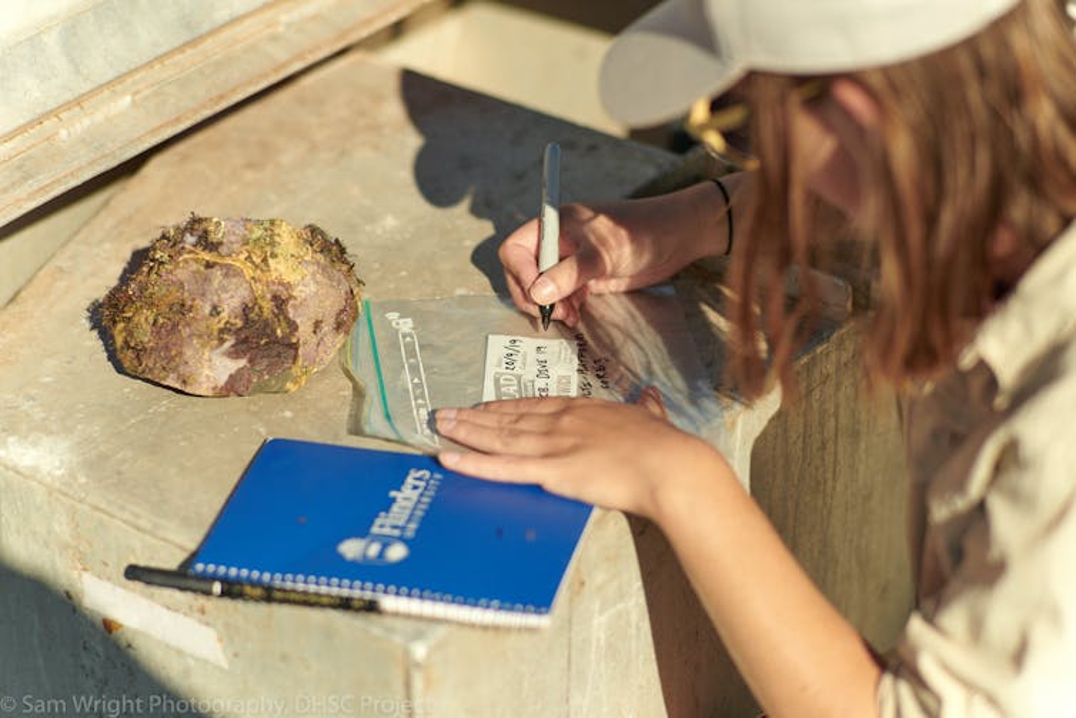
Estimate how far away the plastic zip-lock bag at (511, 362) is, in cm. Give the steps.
Edge pixels: (349, 377), (706, 365)
Actual span: about 23.1 cm
Span in the image = sqrt((706 - 349)^2 + (377 - 365)^2) = 357 px
Focal length: about 2630 px
Distance from the camera = focal length * actual span / span in the image = 2630 * 23.1 / 357 = 170.2 cm
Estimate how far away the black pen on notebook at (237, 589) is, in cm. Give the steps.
Edge pixels: (124, 572), (381, 612)
Actual span: about 14.8 cm
Span in the image = sqrt((381 - 124)^2 + (612 - 572)^2) = 260 px
Distance from the camera = focal length * actual span / span in the image = 2630 * 14.8 / 260 = 149.7 cm
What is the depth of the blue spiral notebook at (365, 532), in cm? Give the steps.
Edge pixels: (225, 501), (570, 567)
Actual span: about 20.4 cm
Span in the image = sqrt((570 - 225)^2 + (567 - 501)^2) = 351 px
Distance from the camera = focal length * actual span / span in the image = 2630 * 20.4 / 351 = 152.9 cm
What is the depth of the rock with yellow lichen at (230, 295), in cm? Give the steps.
Edge pixels: (97, 305), (359, 305)
Actual span: about 16.4 cm
Span in the image = 359 - 97 = 262 px
Distance from the camera = focal length * actual span / span in the image = 2630 * 16.4 / 262 = 164.6 cm
